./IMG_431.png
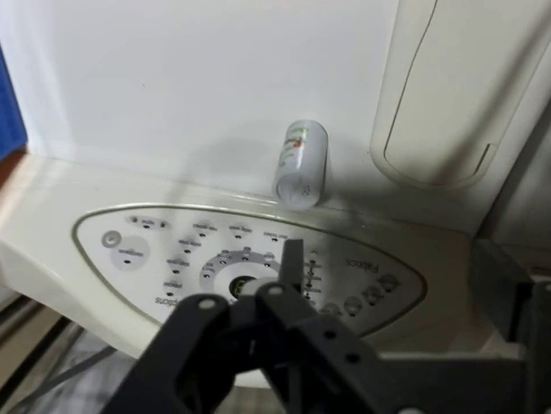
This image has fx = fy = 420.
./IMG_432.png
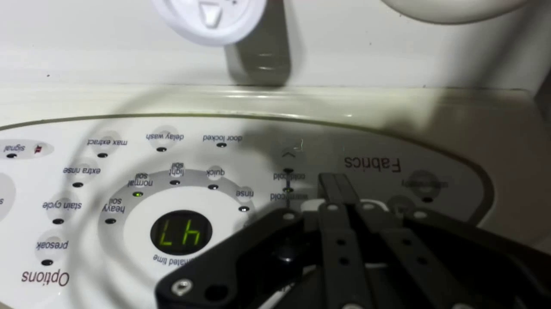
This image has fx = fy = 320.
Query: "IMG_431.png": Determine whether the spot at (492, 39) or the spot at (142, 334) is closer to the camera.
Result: spot at (492, 39)
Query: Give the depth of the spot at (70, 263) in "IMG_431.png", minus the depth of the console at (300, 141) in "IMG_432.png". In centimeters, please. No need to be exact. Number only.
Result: 22
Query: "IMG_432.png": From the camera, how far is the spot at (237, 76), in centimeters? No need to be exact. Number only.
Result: 22
